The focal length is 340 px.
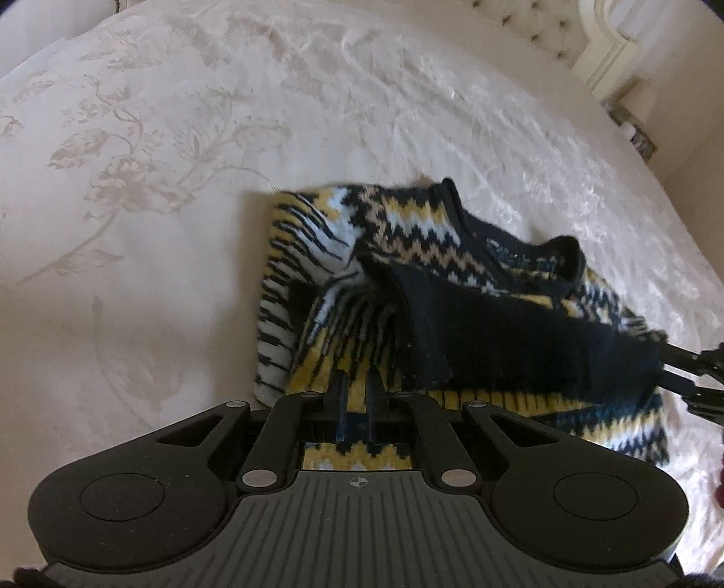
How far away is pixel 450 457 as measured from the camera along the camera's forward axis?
0.217 feet

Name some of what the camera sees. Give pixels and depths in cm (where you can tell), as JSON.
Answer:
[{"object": "navy band", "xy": [520, 334]}, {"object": "cream bedspread", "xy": [158, 226], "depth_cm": 19.2}, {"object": "small knitted sweater", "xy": [407, 235], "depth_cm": 25.6}]

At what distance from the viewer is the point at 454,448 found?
7.0 centimetres

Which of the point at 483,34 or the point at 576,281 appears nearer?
the point at 576,281

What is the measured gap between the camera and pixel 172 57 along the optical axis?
28.0cm

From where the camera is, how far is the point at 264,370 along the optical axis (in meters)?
0.172

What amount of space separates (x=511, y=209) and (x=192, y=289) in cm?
32.0

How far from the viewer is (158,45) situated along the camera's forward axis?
0.916ft

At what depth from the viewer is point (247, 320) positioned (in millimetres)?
189

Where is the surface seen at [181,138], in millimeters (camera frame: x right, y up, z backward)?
(-150, 138, -231)

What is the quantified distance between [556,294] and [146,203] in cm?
35.5

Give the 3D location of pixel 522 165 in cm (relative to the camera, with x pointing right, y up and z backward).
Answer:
(22.6, 18.8, -39.7)

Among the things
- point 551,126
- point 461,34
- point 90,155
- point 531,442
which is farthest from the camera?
point 461,34

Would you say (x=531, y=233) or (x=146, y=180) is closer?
(x=146, y=180)

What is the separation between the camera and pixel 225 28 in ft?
1.106

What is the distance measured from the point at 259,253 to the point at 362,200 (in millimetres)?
93

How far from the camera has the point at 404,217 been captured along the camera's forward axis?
0.263 m

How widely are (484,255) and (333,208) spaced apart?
13.7 centimetres
